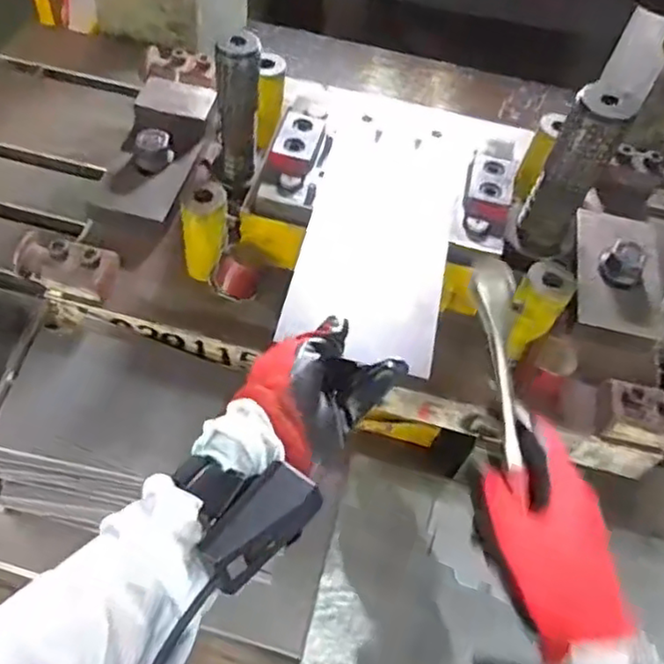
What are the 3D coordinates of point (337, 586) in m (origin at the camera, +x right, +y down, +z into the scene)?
(0.002, 0.235, 0.608)

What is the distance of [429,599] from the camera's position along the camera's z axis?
24.68 inches

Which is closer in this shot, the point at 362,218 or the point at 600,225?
the point at 362,218

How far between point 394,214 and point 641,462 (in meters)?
0.314

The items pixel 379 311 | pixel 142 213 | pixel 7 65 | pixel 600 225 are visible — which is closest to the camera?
pixel 379 311

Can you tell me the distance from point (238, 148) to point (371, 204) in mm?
140

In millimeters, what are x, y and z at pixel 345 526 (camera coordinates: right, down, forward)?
(11, 200, 676)

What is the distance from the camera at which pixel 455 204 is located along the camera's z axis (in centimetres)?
60.2

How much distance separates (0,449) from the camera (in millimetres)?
534

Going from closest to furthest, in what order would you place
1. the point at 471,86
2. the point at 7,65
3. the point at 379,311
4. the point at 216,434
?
1. the point at 216,434
2. the point at 379,311
3. the point at 7,65
4. the point at 471,86

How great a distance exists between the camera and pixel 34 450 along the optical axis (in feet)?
1.828

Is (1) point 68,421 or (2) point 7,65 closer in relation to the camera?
(1) point 68,421

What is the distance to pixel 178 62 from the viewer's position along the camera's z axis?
0.765 meters

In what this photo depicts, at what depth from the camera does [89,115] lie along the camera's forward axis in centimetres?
99.4

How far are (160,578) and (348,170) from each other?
0.407 m

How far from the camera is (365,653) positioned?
0.626 metres

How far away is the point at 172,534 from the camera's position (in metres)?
0.349

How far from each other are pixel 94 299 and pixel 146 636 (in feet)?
1.142

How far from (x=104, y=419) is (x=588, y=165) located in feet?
1.564

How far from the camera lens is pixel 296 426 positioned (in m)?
0.408

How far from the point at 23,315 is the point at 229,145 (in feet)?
0.830

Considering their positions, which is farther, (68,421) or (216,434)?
(68,421)

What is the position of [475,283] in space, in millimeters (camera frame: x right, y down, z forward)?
(92, -32, 440)
